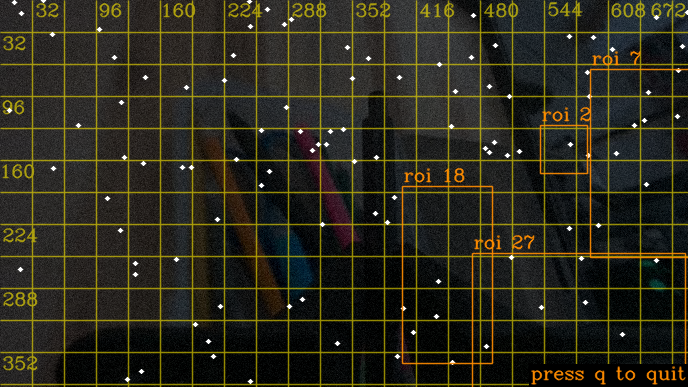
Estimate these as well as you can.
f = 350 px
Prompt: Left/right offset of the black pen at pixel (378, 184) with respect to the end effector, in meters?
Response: 0.001 m left

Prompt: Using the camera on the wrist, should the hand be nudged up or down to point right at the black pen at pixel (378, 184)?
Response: up

